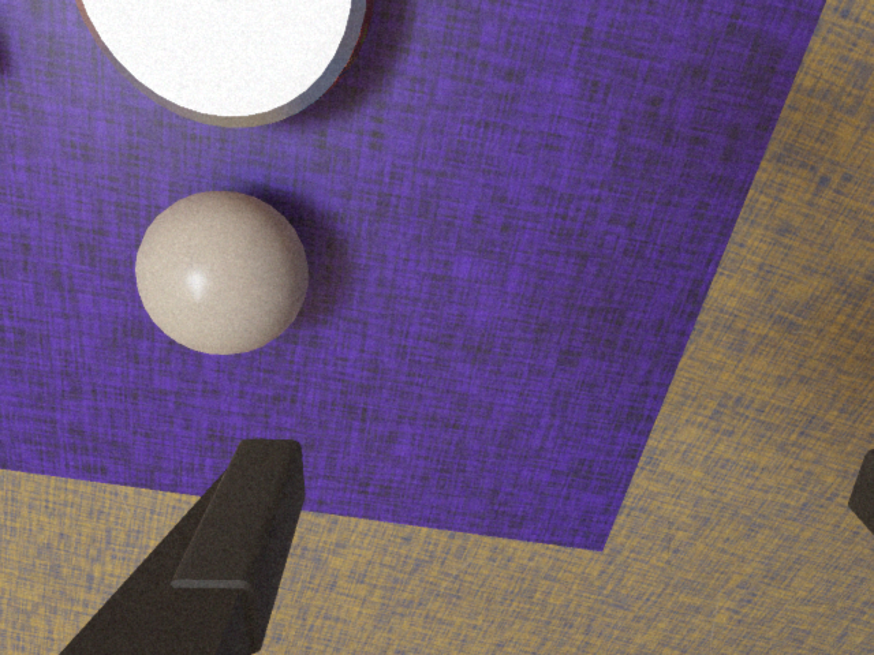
finger-to-spot at pixel [512, 279] gap:
0.17 m
jaw tip to the ball distance:
0.14 m
jaw alignment to the spot at pixel [251, 202]:
left: 0.08 m and up: 0.01 m
tool tip to the spot at pixel [320, 370] along axis:
0.16 m
the spot at pixel [251, 202] along-axis offset from the gripper tips:
0.13 m
the spot at pixel [320, 370] offset left or right of the fingertips:
left: 0.07 m
